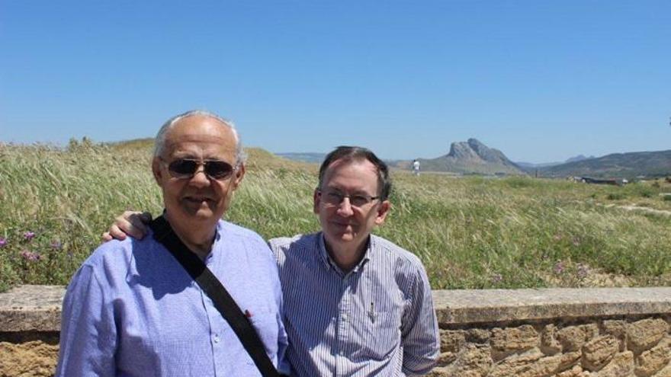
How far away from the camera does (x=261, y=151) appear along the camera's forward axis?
1125 inches

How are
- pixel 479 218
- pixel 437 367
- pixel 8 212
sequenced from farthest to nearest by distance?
pixel 479 218
pixel 8 212
pixel 437 367

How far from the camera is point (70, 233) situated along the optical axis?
3.77 m

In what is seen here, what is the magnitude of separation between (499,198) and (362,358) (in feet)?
31.7

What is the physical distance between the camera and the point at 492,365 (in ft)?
12.1

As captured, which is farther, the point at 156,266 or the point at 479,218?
the point at 479,218

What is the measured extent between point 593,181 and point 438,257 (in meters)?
47.7

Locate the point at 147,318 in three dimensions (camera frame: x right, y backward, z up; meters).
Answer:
(-0.56, -1.70, -0.39)

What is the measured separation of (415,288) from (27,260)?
230 centimetres

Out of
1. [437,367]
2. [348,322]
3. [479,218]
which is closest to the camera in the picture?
[348,322]

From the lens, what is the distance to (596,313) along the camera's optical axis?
395cm

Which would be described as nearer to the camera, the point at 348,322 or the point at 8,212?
the point at 348,322

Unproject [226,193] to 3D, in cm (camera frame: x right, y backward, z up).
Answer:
(-38, -195, -2)

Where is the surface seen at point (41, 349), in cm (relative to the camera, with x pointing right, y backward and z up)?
(-136, -262, -75)

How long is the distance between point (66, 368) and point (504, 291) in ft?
9.97

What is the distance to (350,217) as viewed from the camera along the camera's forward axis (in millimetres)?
2279

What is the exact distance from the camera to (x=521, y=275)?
16.1 ft

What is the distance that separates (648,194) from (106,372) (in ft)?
85.4

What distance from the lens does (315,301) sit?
91.7 inches

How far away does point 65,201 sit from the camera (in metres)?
4.75

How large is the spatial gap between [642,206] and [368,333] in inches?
729

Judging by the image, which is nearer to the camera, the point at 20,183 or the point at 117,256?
the point at 117,256

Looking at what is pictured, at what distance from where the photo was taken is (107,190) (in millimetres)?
5707
